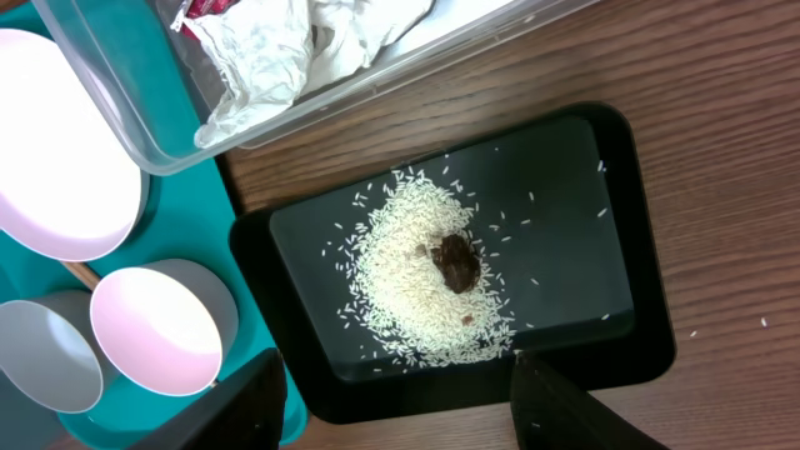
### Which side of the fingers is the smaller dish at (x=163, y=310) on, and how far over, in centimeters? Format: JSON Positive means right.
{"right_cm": -20.2}

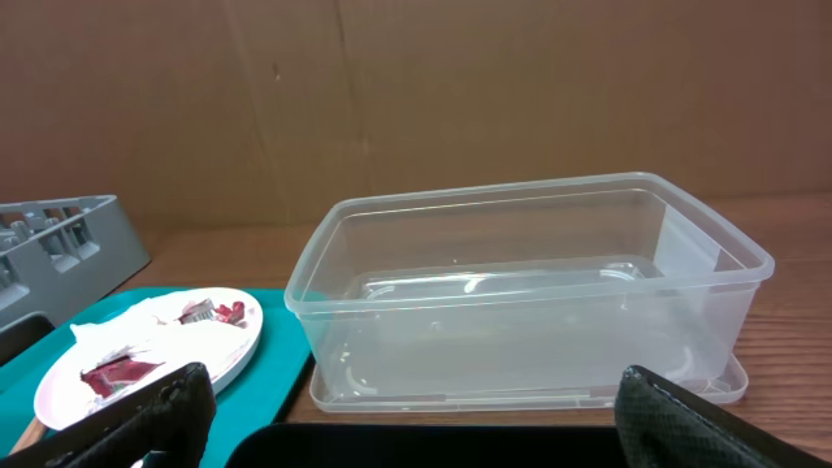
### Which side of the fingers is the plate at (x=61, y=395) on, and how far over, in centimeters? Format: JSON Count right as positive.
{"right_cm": -29.7}

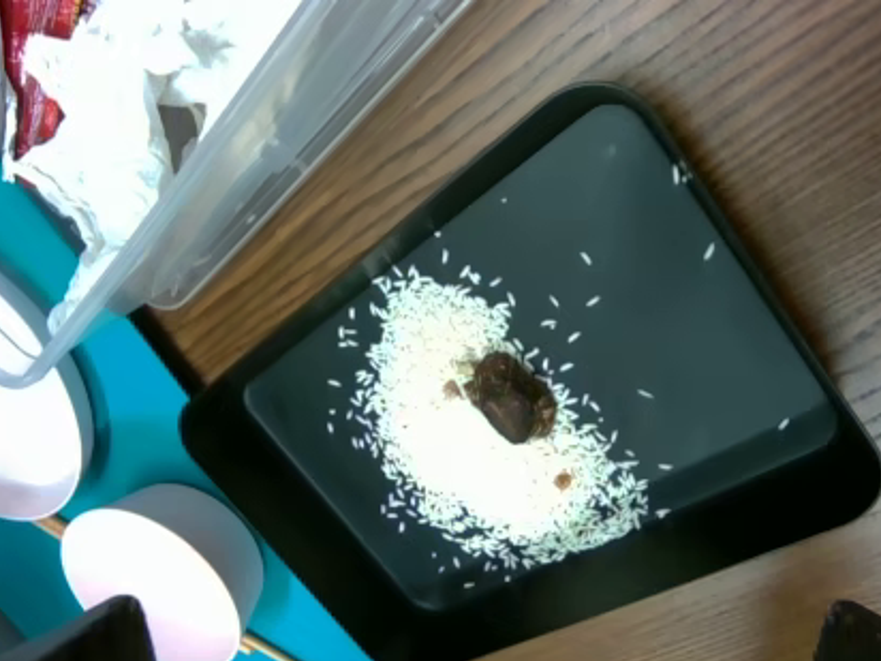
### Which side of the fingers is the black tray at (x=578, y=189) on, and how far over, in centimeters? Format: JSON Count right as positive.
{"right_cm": 3.7}

